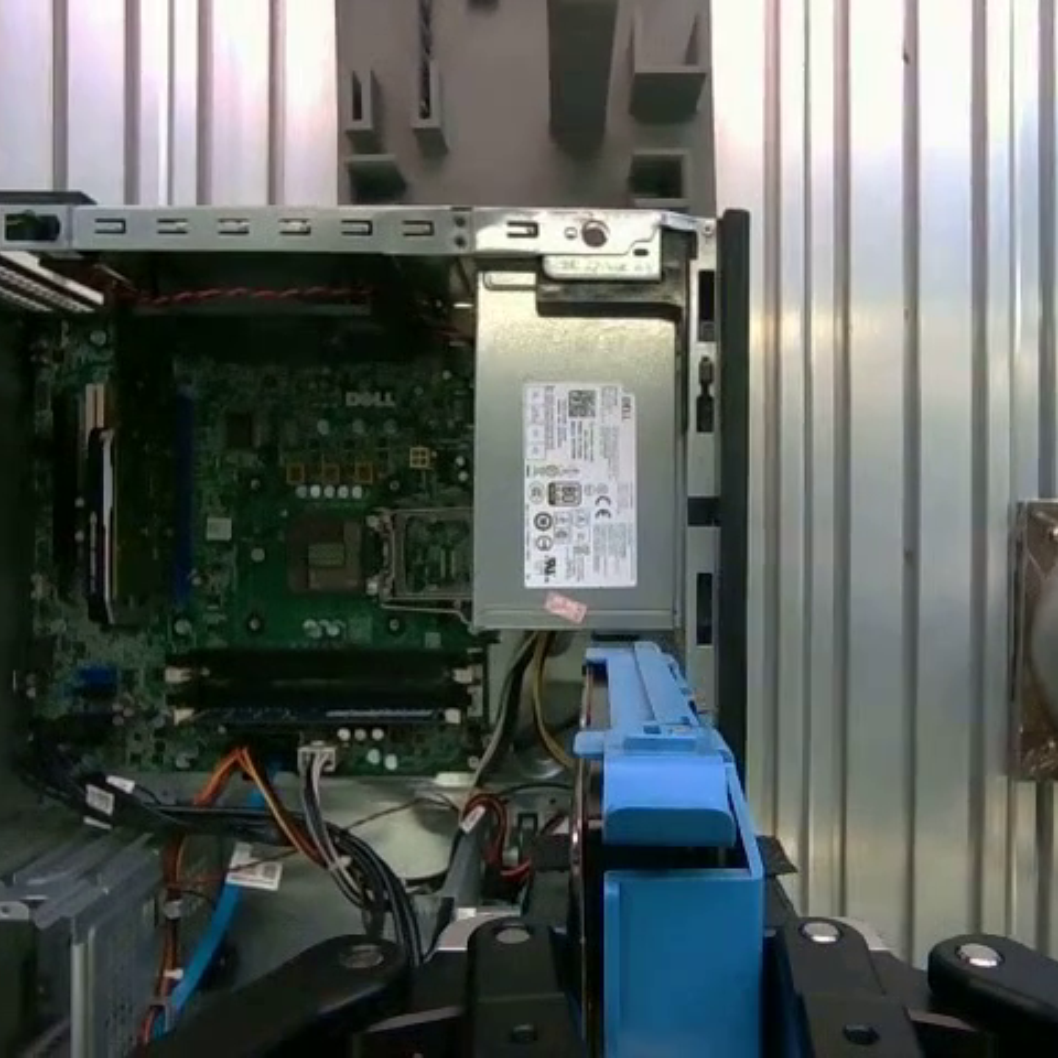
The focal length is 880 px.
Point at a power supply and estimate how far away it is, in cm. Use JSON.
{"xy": [574, 472], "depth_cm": 33.2}
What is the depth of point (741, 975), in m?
0.12
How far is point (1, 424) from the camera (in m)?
0.44
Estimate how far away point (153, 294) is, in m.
0.33
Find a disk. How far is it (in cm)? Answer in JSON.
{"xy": [655, 818], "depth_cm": 12.0}
